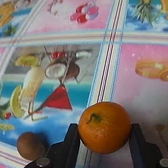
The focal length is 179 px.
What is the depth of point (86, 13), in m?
0.234
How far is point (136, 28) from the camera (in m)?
0.200
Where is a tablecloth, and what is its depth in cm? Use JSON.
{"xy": [163, 32], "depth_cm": 18.9}
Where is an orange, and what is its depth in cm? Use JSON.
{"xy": [104, 132], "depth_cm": 10.6}
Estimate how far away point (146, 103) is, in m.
0.151
